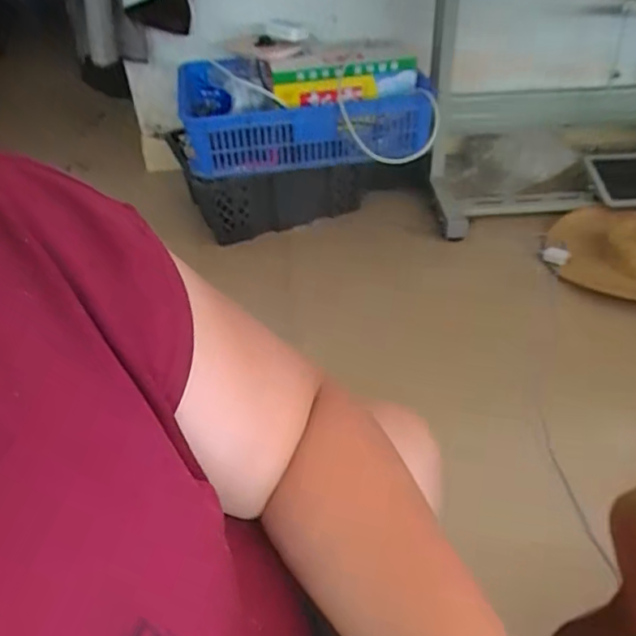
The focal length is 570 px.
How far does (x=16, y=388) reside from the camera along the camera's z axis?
188mm

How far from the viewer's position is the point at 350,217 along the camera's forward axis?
1520 millimetres

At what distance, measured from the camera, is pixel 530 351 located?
4.734 ft

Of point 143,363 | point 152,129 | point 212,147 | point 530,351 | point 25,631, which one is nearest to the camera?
point 25,631

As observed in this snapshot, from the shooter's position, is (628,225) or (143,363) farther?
(628,225)

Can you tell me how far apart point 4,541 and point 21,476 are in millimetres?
19

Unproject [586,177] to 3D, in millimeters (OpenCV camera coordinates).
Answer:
(738, -386, 1555)

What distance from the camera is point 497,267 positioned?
1.415 meters

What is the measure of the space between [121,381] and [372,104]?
121.1 centimetres

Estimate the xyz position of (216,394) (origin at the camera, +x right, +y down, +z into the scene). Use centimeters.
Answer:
(-5.1, 3.8, 28.2)

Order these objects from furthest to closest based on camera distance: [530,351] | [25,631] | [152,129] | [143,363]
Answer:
[152,129] > [530,351] > [143,363] > [25,631]

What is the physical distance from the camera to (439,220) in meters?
1.490

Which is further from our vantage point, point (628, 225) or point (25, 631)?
point (628, 225)

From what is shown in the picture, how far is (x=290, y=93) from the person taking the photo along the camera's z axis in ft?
4.304

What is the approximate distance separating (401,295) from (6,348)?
1.402 metres

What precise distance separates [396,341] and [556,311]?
1.408 feet

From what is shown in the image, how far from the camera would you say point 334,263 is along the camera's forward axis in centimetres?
159.4

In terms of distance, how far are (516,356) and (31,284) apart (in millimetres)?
1397

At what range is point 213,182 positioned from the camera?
1.331 m

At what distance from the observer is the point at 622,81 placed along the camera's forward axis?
1636 mm

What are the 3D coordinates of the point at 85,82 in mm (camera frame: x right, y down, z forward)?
(-655, -664, 1597)

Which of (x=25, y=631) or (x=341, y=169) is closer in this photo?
(x=25, y=631)

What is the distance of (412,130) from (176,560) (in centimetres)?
120.8
